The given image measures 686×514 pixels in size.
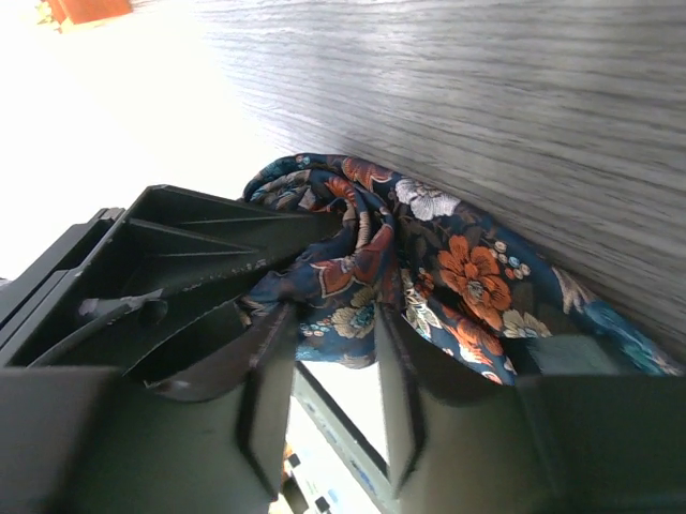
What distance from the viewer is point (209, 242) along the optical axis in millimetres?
151

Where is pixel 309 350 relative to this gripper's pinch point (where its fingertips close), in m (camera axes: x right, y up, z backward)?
(-0.010, -0.016, -0.002)

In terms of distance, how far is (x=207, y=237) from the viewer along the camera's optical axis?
0.507ft

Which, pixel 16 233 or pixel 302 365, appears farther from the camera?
pixel 16 233

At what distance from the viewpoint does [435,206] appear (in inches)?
5.25

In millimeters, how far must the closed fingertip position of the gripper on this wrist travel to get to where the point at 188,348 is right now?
69

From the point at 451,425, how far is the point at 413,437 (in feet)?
0.087

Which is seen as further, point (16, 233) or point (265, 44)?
point (16, 233)

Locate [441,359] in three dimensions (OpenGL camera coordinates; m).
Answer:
(0.021, -0.022, -0.090)

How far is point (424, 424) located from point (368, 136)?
0.114m

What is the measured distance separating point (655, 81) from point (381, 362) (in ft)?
0.314

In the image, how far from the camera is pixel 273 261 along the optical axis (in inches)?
5.76

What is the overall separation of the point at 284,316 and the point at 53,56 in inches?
27.35

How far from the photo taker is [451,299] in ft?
0.469

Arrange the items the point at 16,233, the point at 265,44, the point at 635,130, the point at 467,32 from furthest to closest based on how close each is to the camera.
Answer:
1. the point at 16,233
2. the point at 265,44
3. the point at 467,32
4. the point at 635,130

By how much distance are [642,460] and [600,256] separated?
0.079 m

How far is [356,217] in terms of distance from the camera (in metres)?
0.155

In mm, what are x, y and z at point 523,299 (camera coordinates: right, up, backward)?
(49, -12, -115)

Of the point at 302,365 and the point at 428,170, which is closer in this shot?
the point at 428,170

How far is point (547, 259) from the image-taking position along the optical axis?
0.358 ft

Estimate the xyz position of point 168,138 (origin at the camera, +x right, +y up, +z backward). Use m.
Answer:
(-0.205, 0.138, -0.487)

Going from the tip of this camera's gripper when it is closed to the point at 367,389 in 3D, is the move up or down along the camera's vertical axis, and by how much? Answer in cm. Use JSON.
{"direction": "down", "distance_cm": 7.6}

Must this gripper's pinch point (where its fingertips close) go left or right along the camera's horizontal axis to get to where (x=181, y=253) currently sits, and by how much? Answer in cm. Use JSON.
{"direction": "left", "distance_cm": 5.7}

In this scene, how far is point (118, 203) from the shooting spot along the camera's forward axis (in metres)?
0.755

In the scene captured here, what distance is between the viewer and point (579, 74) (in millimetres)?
83

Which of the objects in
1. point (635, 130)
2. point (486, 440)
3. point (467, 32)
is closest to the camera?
point (486, 440)

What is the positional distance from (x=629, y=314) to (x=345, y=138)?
0.372 feet
